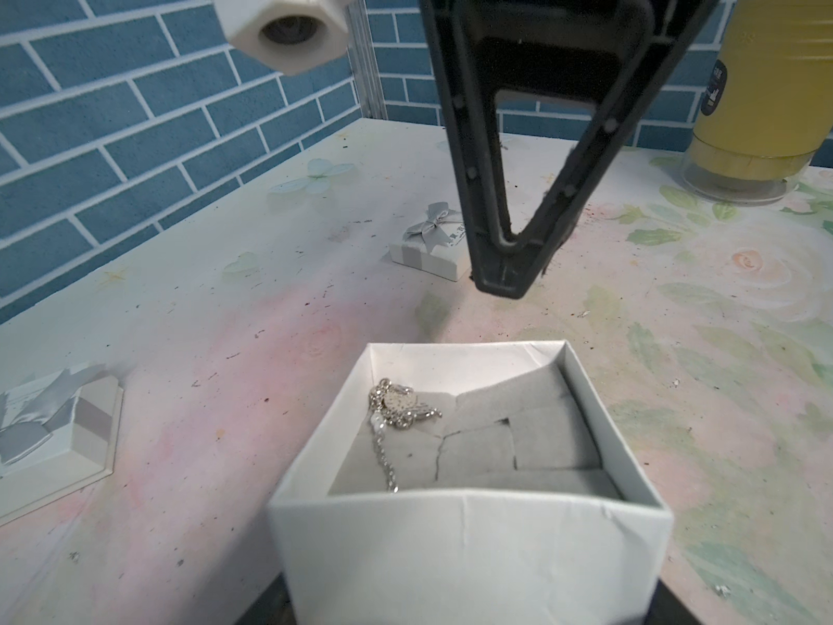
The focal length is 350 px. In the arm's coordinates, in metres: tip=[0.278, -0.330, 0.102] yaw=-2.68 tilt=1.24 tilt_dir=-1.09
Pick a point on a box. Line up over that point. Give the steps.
Box: pixel (430, 248)
Spot straight below the gripper: (476, 600)
Gap right in the image ≈ -0.033 m
Gap up in the image ≈ 0.234 m
Image right, in the arm's axes = (cos(yaw), sin(yaw)) = (cos(-2.68), sin(-2.68)) = (-0.895, -0.445)
Image up, in the arm's axes = (-sin(yaw), cos(yaw)) = (0.445, -0.895)
Move = gap right * image right + gap up * image up = -0.033 * (-0.895, -0.445) + 0.234 * (0.445, -0.895) = (0.134, -0.195) m
Target = tip + move = (0.278, -0.330) + (0.134, -0.195) = (0.412, -0.525) m
Length of the move = sqrt(0.134^2 + (-0.195)^2) = 0.237 m
Lined up before the move (within 0.02 m)? 0.237 >= 0.02, so no
